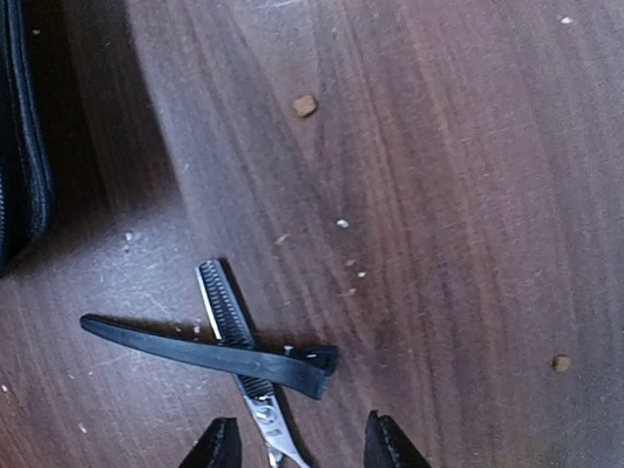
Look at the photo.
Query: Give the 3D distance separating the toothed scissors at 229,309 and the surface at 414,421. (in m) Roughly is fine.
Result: 0.10
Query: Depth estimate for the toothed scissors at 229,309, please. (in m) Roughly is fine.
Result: 0.16
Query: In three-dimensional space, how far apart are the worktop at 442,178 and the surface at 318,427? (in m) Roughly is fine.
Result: 0.12
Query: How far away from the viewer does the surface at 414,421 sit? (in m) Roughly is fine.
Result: 0.16
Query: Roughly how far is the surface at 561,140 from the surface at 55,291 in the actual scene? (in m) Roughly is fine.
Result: 0.25
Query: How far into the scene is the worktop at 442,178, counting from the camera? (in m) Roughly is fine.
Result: 0.16
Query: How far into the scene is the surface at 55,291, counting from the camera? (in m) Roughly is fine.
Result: 0.16
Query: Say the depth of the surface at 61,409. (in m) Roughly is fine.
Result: 0.16
